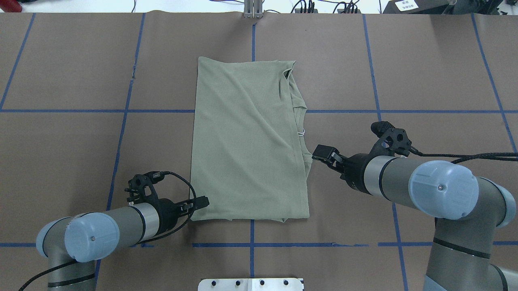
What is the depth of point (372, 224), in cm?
78.3
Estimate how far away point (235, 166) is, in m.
0.82
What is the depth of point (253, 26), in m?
1.02
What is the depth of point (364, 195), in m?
0.81
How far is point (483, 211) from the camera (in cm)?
41.3
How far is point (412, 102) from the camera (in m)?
0.92
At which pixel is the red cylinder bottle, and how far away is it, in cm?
(7, 6), 112.2 cm
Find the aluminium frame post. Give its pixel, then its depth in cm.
(253, 9), 99.1 cm
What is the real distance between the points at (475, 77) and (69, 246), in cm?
121.3
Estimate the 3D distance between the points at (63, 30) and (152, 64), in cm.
35.9
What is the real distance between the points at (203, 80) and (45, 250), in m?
0.60
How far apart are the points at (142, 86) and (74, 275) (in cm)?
60.4
